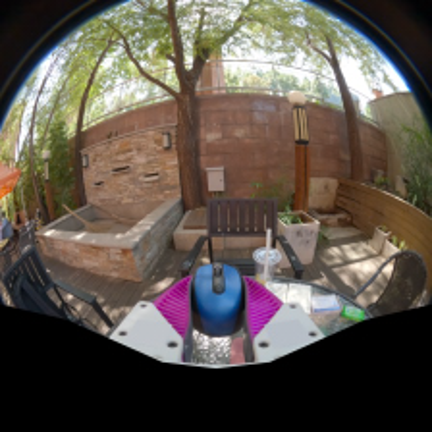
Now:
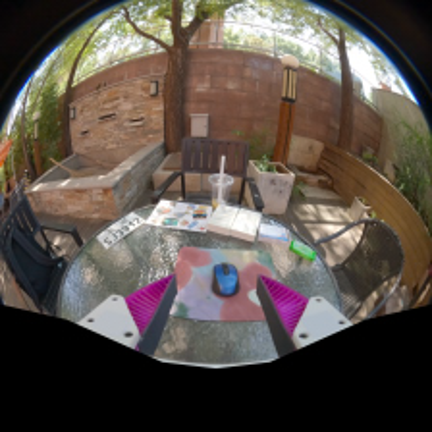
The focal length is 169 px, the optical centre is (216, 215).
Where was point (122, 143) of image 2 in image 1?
[138, 199]
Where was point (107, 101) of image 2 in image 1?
[119, 152]
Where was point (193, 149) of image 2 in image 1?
[219, 211]
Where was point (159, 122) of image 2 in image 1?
[174, 177]
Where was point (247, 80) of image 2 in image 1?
[257, 125]
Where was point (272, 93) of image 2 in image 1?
[283, 136]
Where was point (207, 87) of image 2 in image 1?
[219, 138]
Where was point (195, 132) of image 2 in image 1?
[212, 187]
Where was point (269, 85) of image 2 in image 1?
[278, 129]
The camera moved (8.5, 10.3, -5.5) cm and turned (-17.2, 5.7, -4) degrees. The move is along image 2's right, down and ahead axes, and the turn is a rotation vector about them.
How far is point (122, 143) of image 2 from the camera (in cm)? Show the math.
In image 1: (138, 199)
Lens distortion: too large to triangulate
Depth ≈ 283.5 cm
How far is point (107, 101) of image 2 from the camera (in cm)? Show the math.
In image 1: (119, 152)
Lens distortion: too large to triangulate
Depth ≈ 223.1 cm
